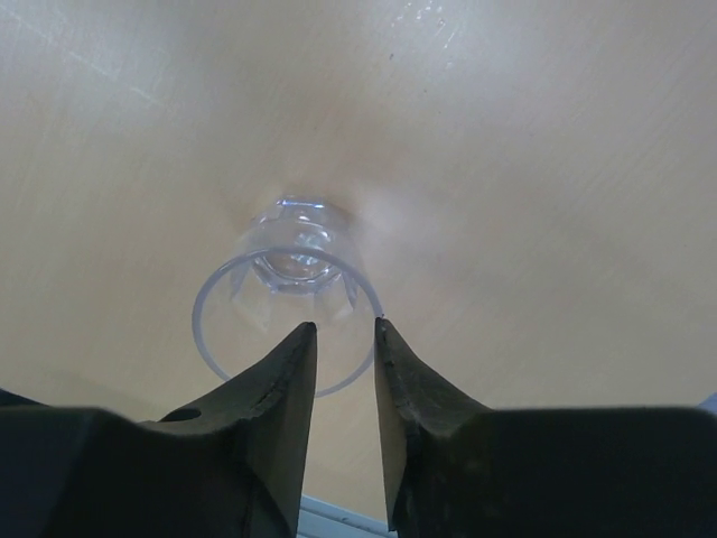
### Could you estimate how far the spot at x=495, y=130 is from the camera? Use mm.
It's 193mm away.

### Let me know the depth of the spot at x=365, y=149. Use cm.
It's about 19.4cm away.

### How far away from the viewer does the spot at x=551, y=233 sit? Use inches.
The camera is 8.7in from the spot at x=551, y=233.

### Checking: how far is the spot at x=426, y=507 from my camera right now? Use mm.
I'd say 59mm.

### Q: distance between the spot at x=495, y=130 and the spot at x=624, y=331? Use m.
Approximately 0.149m.

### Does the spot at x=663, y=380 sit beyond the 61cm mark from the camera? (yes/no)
No.

